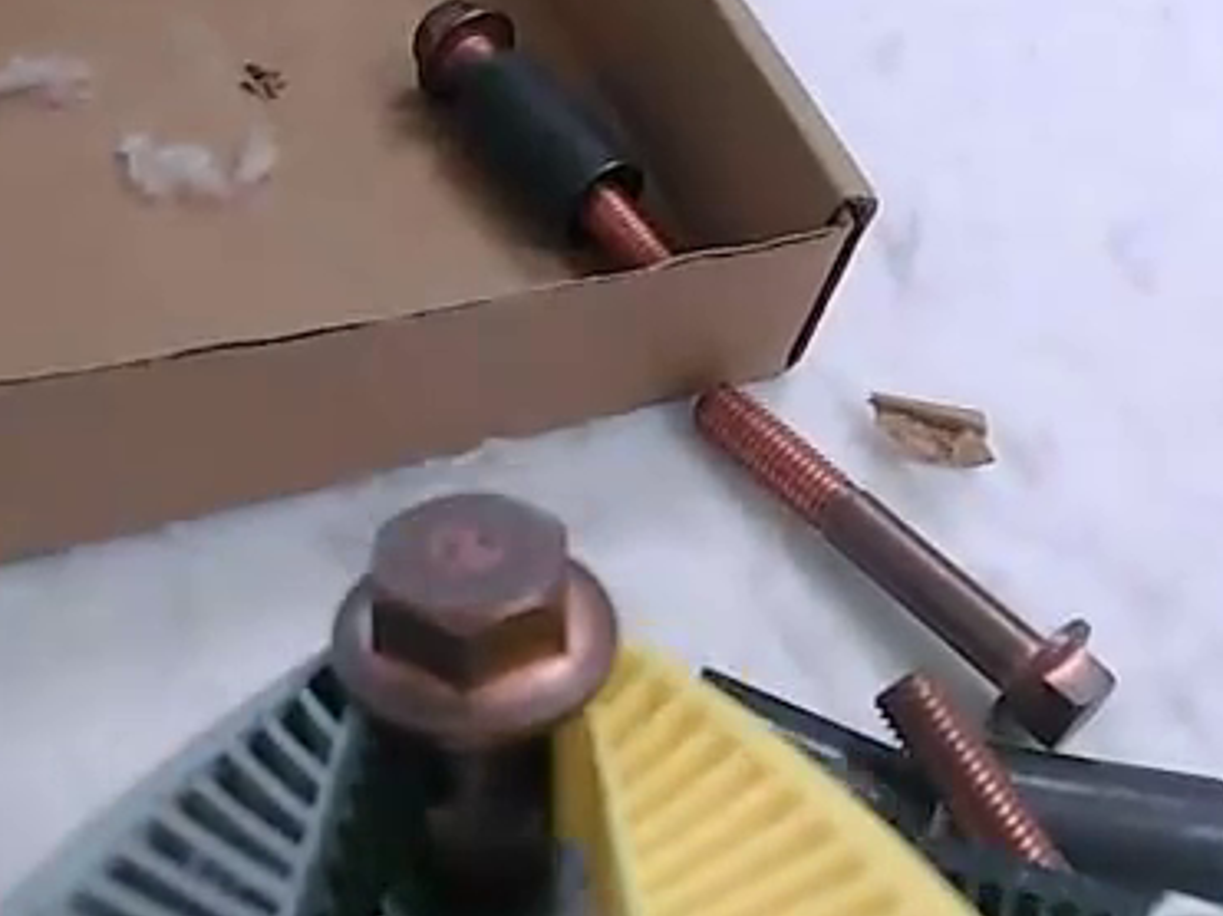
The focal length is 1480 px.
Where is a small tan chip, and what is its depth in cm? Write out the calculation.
Position in the image: (927, 433)
Endpoints: (874, 421), (990, 444)
Size in pixels = √((990 − 874)² + (444 − 421)²) = 118 px
True size ≈ 1.9 cm
Distance = focal length × true size ÷ size in pixels = 1480 × 1.9 ÷ 118 = 23.8 cm
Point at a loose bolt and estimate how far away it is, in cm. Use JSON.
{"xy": [878, 551], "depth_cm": 23.0}
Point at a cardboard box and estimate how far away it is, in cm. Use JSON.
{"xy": [301, 383], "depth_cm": 22.0}
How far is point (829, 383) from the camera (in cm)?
25.7
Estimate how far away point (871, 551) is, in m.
0.231
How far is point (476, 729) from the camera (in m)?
0.111
